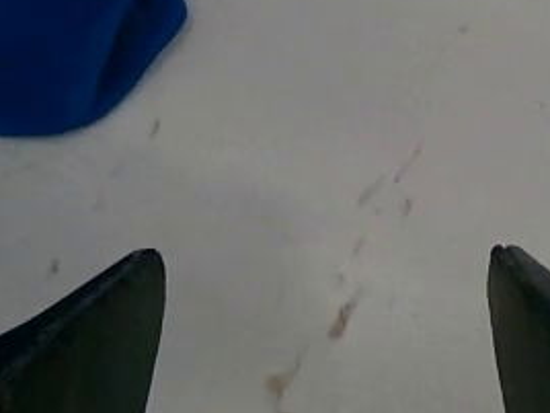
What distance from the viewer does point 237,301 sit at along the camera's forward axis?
1.010 ft

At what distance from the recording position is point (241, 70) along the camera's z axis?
30.7cm

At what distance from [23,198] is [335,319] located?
0.123 m

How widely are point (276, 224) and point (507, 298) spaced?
0.184 metres

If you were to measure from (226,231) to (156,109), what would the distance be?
5.2cm

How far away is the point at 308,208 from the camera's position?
1.015 ft

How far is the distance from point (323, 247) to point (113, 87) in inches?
3.87

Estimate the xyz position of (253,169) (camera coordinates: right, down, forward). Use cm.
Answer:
(-0.8, -1.4, 30.8)

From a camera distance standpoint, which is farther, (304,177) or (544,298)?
(304,177)

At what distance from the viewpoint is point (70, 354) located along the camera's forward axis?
104 millimetres

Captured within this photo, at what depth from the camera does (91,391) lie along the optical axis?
0.112 m

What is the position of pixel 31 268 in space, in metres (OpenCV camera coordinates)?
(-0.086, 0.021, 0.303)

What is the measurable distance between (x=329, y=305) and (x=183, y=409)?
0.065m

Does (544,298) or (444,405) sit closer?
(544,298)

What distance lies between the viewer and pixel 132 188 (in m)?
0.305

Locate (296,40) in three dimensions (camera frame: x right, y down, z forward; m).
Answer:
(0.009, -0.065, 0.309)

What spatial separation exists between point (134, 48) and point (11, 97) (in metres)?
0.046

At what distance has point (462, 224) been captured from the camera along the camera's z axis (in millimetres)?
314

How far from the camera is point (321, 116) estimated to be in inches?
12.18

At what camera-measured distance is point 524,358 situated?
0.385 ft
